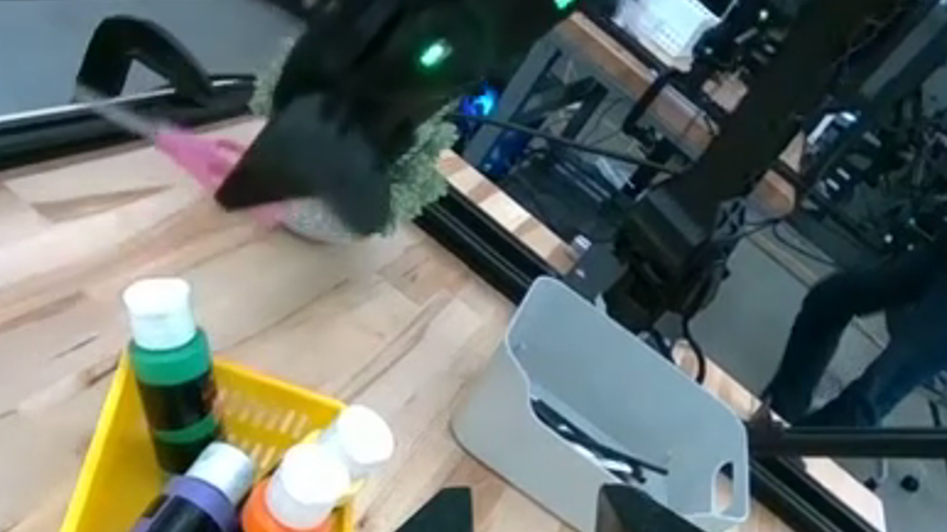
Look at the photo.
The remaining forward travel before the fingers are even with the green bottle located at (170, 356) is 9 in.
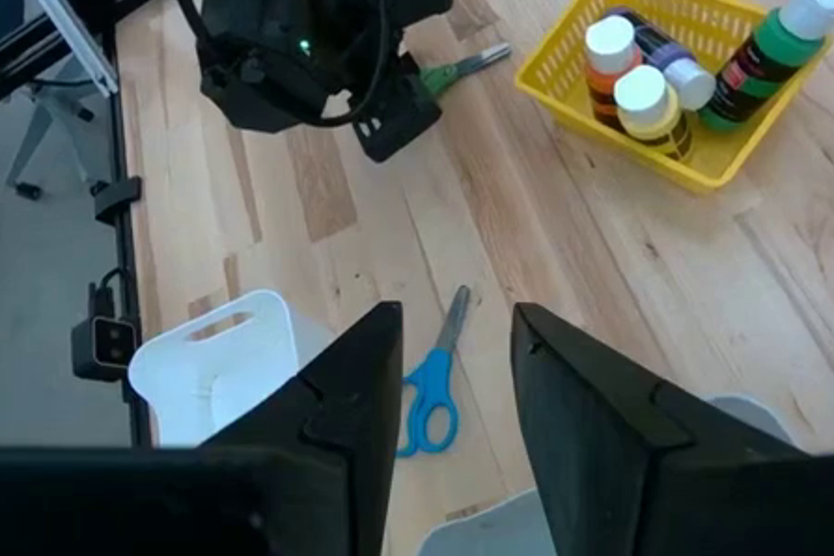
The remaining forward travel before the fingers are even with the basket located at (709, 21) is 12 in.
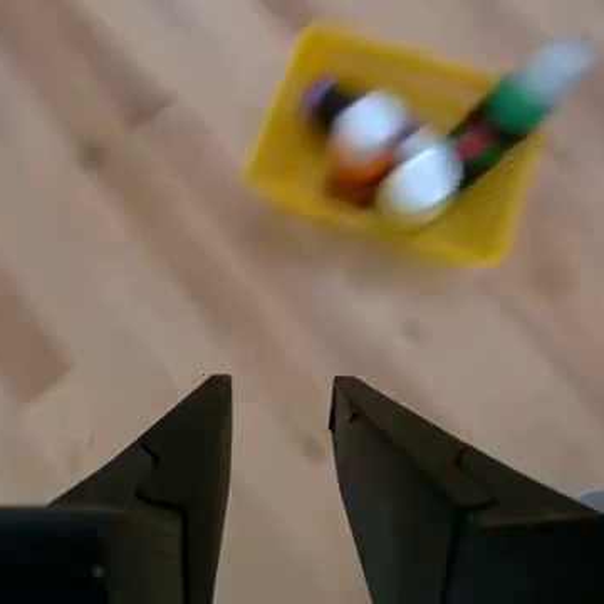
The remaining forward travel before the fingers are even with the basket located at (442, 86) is 10 in.
